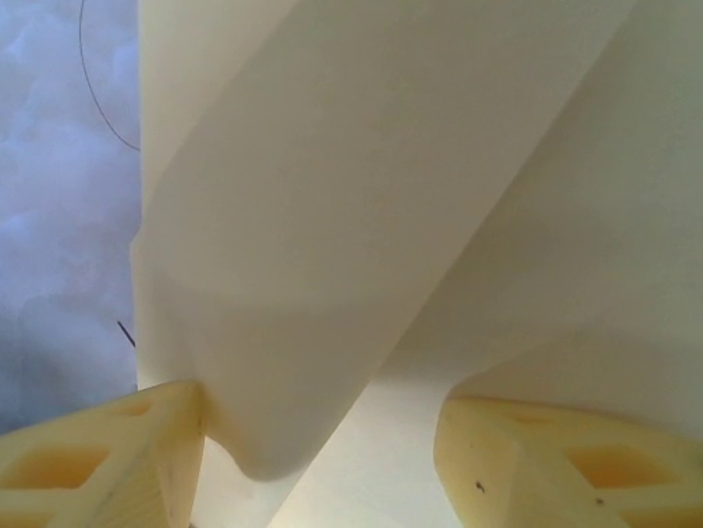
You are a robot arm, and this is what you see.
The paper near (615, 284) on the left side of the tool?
nope
